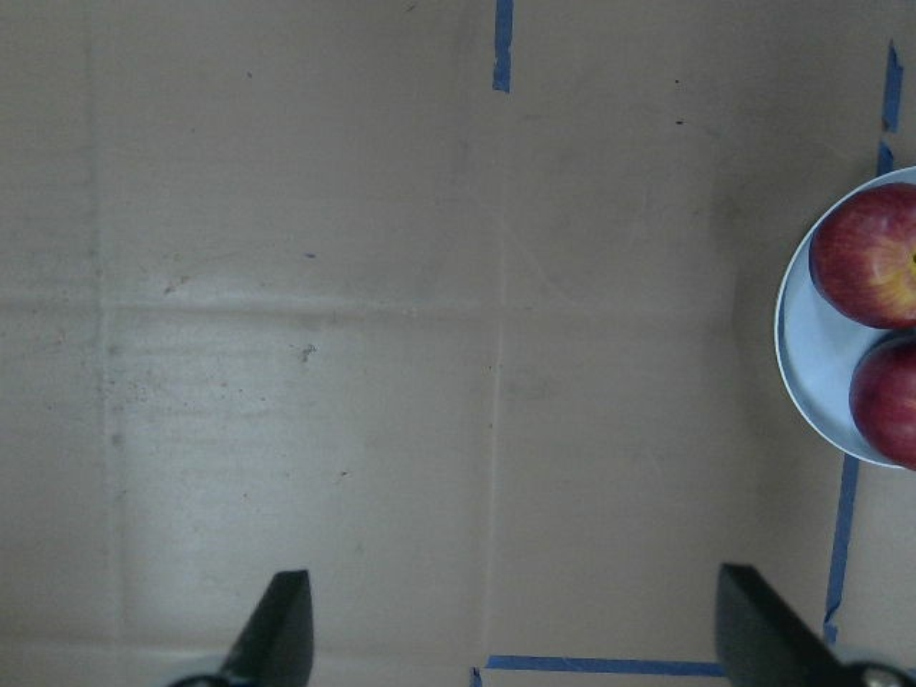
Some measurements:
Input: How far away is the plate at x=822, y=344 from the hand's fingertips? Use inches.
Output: 13.2 in.
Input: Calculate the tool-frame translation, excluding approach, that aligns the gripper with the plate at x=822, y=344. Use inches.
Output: 8.3 in to the right, 1.3 in up.
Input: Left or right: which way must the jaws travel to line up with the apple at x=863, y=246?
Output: Right.
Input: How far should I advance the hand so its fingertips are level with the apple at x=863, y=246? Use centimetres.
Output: 19.9 cm.
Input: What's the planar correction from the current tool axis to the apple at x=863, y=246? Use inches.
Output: 7.8 in to the right, 3.5 in up.
